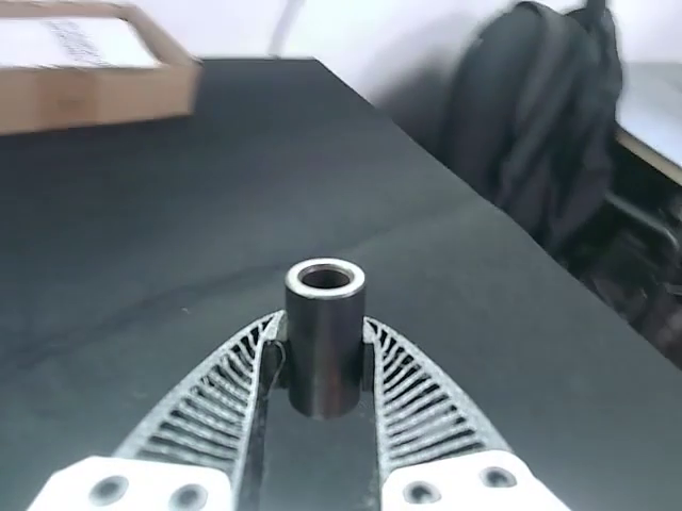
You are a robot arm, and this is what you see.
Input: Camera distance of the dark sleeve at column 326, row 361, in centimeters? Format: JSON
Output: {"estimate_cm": 11.7}
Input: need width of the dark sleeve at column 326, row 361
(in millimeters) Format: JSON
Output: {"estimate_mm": 19}
